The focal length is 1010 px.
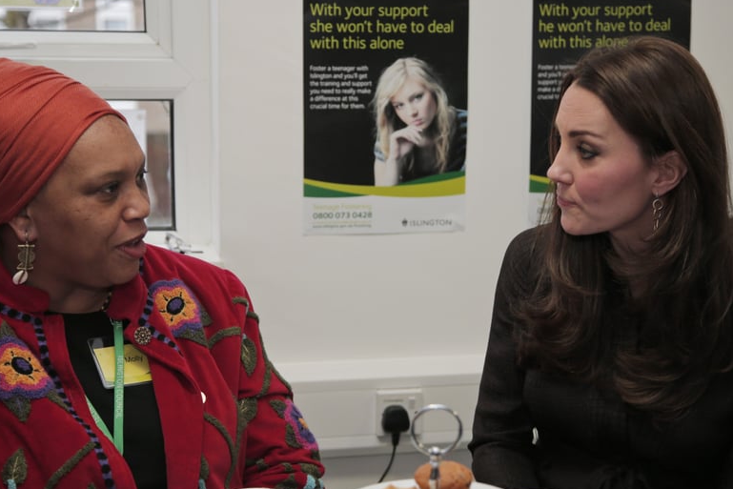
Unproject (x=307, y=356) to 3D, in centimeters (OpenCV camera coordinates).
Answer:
(-15, 28, 248)

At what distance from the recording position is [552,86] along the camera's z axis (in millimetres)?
2502

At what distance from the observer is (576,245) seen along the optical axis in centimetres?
190

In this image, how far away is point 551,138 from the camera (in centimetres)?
203

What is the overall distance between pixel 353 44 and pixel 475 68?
307 mm

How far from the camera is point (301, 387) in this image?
2397 millimetres

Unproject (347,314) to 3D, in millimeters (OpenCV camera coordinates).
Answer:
(-47, 172, 2487)

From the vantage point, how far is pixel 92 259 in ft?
5.52

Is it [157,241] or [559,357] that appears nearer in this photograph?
[559,357]

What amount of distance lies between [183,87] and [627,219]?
3.90 feet

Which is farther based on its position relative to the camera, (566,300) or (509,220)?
(509,220)

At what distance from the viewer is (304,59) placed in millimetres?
2390

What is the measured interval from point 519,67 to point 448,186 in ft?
1.12

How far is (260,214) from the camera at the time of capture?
2.42 m

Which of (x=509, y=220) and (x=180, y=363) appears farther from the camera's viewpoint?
(x=509, y=220)

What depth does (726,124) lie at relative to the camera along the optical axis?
260 cm

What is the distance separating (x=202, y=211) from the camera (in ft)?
8.44

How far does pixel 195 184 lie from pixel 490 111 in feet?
2.50

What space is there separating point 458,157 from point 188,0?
30.1 inches

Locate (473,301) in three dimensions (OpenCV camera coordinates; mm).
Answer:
(270, 145, 2549)

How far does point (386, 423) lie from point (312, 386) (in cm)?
20
